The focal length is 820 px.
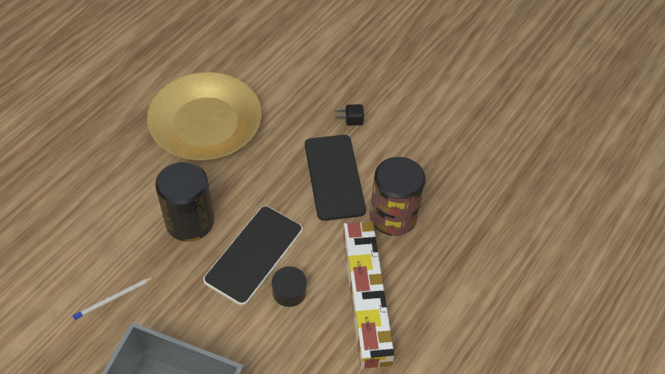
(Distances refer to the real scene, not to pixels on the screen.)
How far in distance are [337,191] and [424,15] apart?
0.434 m

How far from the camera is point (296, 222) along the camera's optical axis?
1.247m

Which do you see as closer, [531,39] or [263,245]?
[263,245]

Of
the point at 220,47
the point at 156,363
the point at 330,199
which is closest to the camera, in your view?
the point at 156,363

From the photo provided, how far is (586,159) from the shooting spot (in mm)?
1343

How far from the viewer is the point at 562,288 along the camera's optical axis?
120.7cm

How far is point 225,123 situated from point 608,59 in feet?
2.276

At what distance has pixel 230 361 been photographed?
3.390ft

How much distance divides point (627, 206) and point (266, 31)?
0.691 meters

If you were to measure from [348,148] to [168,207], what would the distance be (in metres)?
0.323

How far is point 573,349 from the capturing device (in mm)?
1152

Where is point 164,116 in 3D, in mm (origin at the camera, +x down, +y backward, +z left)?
(-116, -1353, 278)

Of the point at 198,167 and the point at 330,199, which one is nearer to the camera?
the point at 198,167

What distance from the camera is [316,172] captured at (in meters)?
1.301

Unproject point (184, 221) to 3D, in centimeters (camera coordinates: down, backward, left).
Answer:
(5.0, -118.1, 21.3)

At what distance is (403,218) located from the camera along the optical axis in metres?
1.205

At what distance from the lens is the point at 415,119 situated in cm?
137.9
